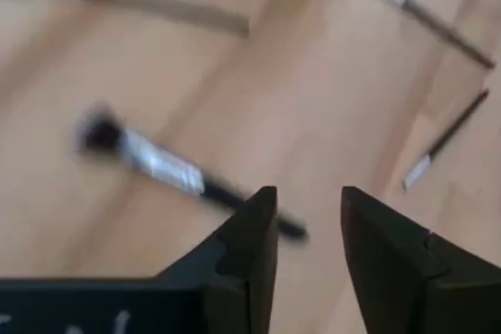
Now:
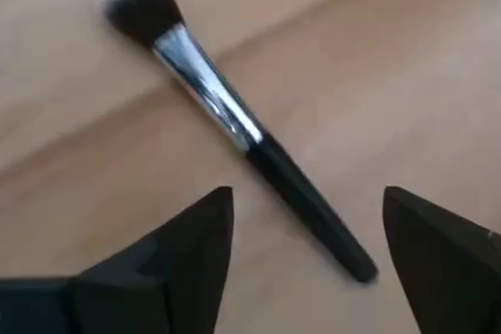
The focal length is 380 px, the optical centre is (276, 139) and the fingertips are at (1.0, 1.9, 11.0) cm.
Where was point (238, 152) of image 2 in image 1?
[195, 196]
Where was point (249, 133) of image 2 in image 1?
[197, 183]
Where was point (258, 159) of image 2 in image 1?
[212, 194]
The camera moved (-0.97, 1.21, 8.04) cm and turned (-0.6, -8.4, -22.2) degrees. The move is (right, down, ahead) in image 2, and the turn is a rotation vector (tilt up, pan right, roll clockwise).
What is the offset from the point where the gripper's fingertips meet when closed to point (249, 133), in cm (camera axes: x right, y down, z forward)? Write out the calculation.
Same point in image 1: (197, 183)
Lens distortion: small
Without the rotation = (197, 183) rotated by (0.6, 8.4, 22.2) degrees = (243, 156)
Parallax in y = 156 − 133 = 23 px
Pixels from centre = 156 − 139 = 17 px
Depth = (focal length × move down − pixels from centre × move ahead) / parallax = (380 × 1.21 − 17 × 8.04) / 23 = (459.8 − 136.68) / 23 = 323.12 / 23 = 14.0 cm
Right of the camera = (x − centre x) × depth / focal length = (249 − 276) × 14.0 / 380 = -1.0 cm
Down from the camera = (y − centre y) × depth / focal length = (133 − 139) × 14.0 / 380 = -0.2 cm
From the fingertips = (right, down, depth) − fingertips = (-1.0, -0.2, 14.0) − (1.0, 1.9, 11.0) = (-2.0, -2.1, 3.0) cm
Between the fingers? no
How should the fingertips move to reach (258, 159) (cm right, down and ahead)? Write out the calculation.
Same point in image 1: (212, 194)
Lens distortion: small, but the shift is too small to rely on once the turn is undone
Depth by eye ≈ 13.8 cm
Right of the camera = (x − centre x) × depth / focal length = (258 − 276) × 13.8 / 380 = -0.7 cm
Down from the camera = (y − centre y) × depth / focal length = (159 − 139) × 13.8 / 380 = 0.7 cm
From the fingertips = (right, down, depth) − fingertips = (-0.7, 0.7, 13.8) − (1.0, 1.9, 11.0) = (-1.7, -1.2, 2.8) cm
Between the fingers? no
